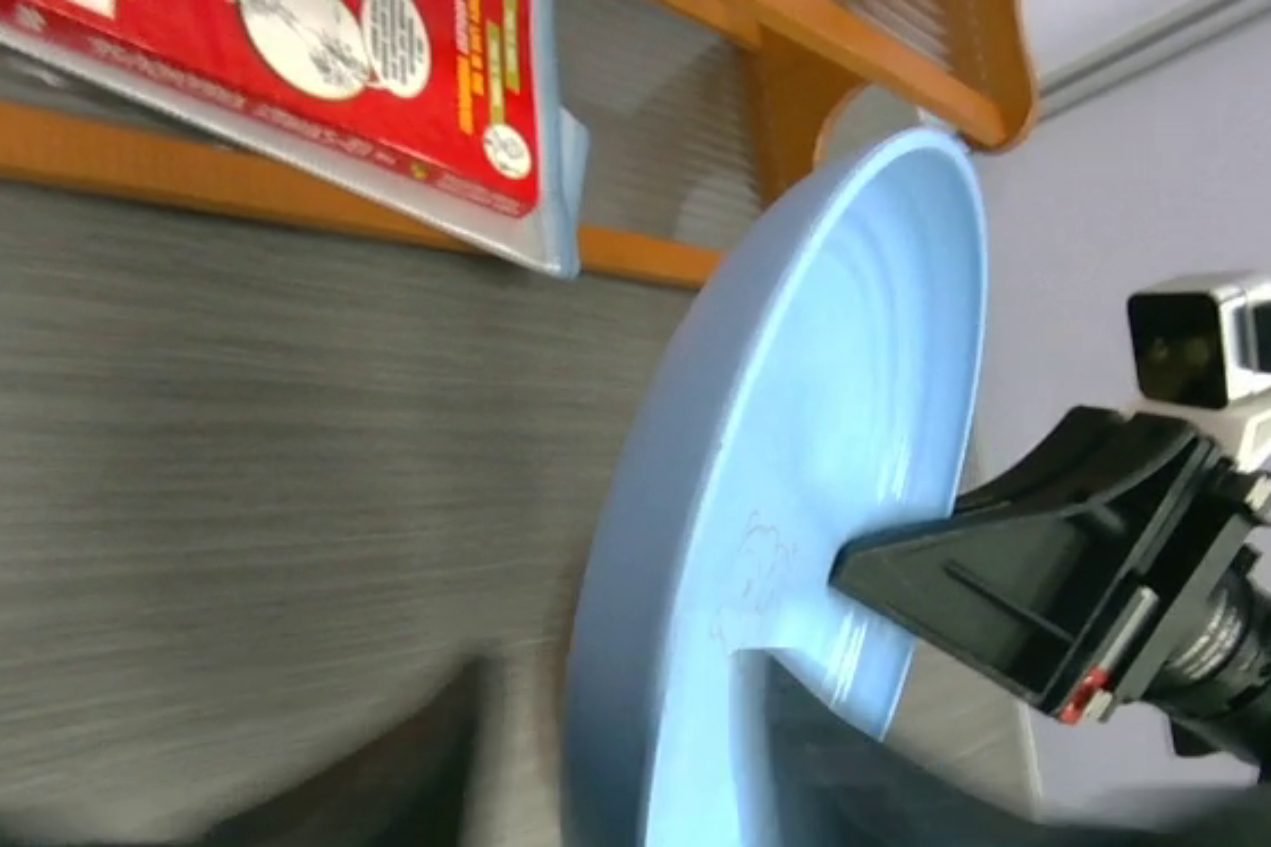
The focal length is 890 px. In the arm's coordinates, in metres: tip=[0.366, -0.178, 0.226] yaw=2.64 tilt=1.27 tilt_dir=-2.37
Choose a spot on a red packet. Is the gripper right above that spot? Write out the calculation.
Red packet: pixel (307, 66)
Going straight down, the gripper lands at: (198, 724)
Error right in the image ≈ -0.008 m, after correcting for the viewing angle (in raw pixels, the point is right of the landing spot)
Error up in the image ≈ 0.227 m
Image right, in the arm's axes = (cos(yaw), sin(yaw)) = (cos(2.64), sin(2.64)) = (-0.877, 0.481)
Image up, in the arm's axes = (-sin(yaw), cos(yaw)) = (-0.481, -0.877)
Move = error right × image right + error up × image up = -0.008 × (-0.877, 0.481) + 0.227 × (-0.481, -0.877) = (-0.102, -0.203) m
Goal = tip + move = (0.366, -0.178) + (-0.102, -0.203) = (0.264, -0.381) m
Distance to move = √((-0.102)² + (-0.203)²) = 0.227 m
Lined up (within 0.02 m)? 0.227 ≥ 0.02, so no
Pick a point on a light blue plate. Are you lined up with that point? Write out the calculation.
Light blue plate: pixel (795, 568)
Going straight down, the gripper lands at: (198, 724)
Error right in the image ≈ 0.095 m
Error up in the image ≈ 0.037 m
Image right, in the arm's axes = (cos(yaw), sin(yaw)) = (cos(2.64), sin(2.64)) = (-0.877, 0.481)
Image up, in the arm's axes = (-sin(yaw), cos(yaw)) = (-0.481, -0.877)
Move = error right × image right + error up × image up = 0.095 × (-0.877, 0.481) + 0.037 × (-0.481, -0.877) = (-0.101, 0.013) m
Goal = tip + move = (0.366, -0.178) + (-0.101, 0.013) = (0.265, -0.165) m
Distance to move = √((-0.101)² + 0.013²) = 0.102 m
Lined up (within 0.02 m)? 0.102 ≥ 0.02, so no
